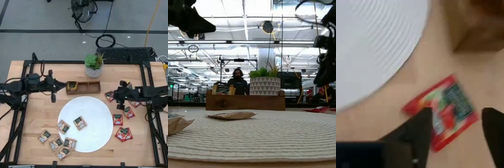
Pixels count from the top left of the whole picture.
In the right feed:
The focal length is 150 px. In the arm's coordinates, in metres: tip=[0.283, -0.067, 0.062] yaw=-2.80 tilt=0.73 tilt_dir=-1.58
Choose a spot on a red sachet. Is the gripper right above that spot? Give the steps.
Red sachet: pixel (444, 112)
Spot straight below the gripper: (436, 118)
Error right in the image ≈ 0.010 m
Error up in the image ≈ 0.008 m
Image right, in the arm's axes = (cos(yaw), sin(yaw)) = (cos(-2.80), sin(-2.80)) = (-0.942, -0.335)
Image up, in the arm's axes = (-sin(yaw), cos(yaw)) = (0.335, -0.942)
Move = error right × image right + error up × image up = 0.010 × (-0.942, -0.335) + 0.008 × (0.335, -0.942) = (-0.007, -0.011) m
Target = tip + move = (0.283, -0.067) + (-0.007, -0.011) = (0.276, -0.078) m
Distance to move = √((-0.007)² + (-0.011)²) = 0.013 m
Lined up (within 0.02 m)? 0.013 < 0.02, so yes
